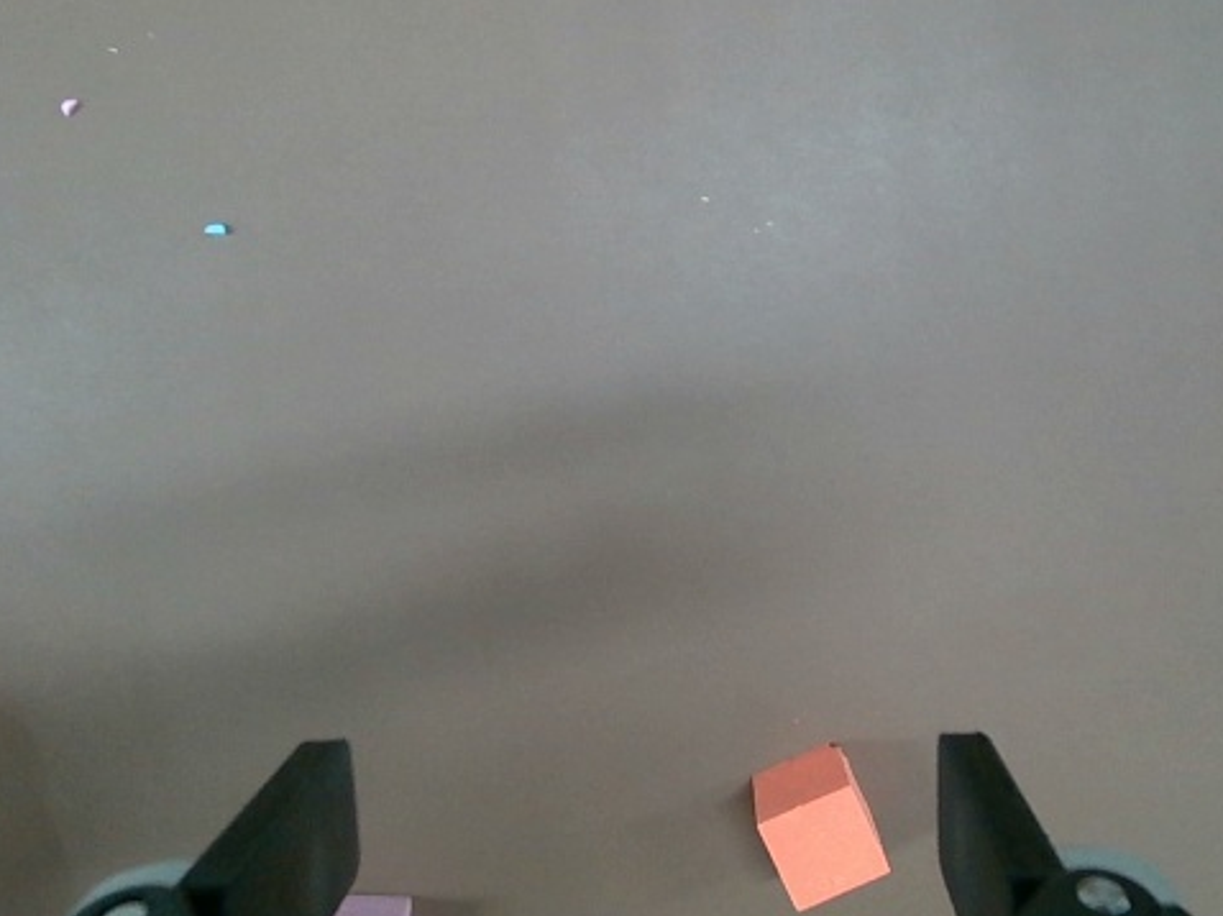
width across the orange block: 6 cm
